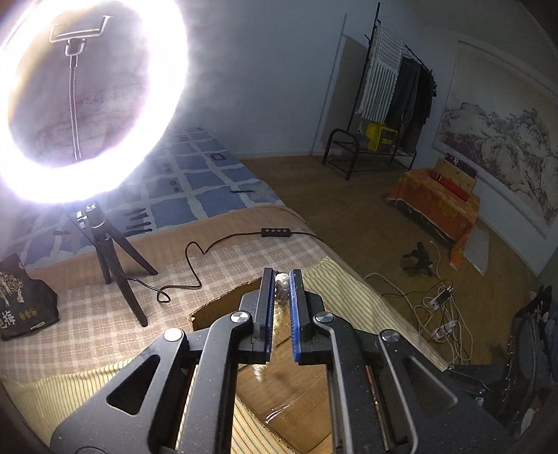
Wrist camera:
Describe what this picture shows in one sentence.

A black two-fingered gripper is over an open brown box in a room with a lit ring light on a tripod, a clothes rack and cables on a wooden floor.

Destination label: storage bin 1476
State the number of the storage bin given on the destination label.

The storage bin number is 1476.

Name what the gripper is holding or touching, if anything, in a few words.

A pale, beaded-looking strand

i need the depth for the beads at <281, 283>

0.121 metres

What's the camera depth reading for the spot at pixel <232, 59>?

1.171 metres

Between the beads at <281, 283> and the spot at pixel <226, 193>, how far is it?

0.567 metres

